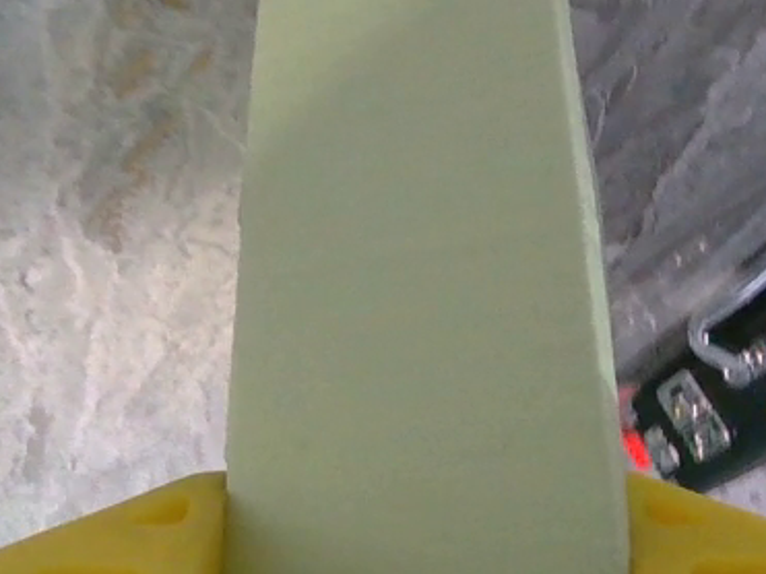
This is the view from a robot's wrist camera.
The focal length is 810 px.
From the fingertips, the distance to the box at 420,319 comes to 3 cm.
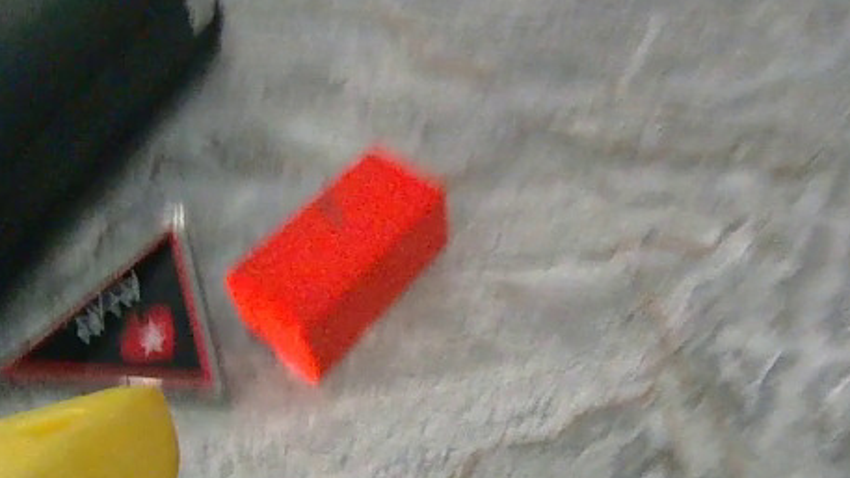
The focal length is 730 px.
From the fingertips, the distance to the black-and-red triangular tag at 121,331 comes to 16 cm.
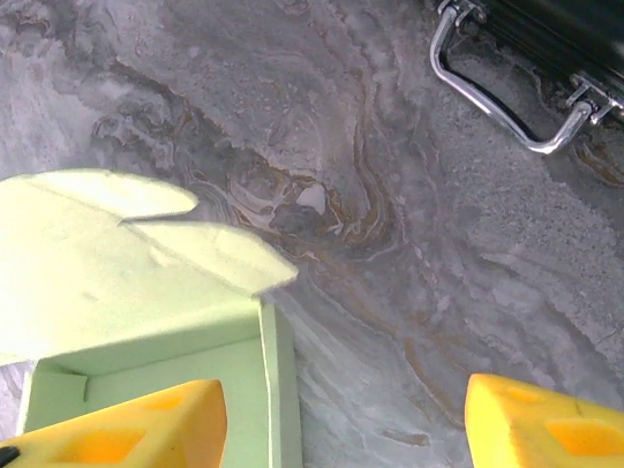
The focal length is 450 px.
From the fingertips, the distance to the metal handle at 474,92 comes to 22 cm.
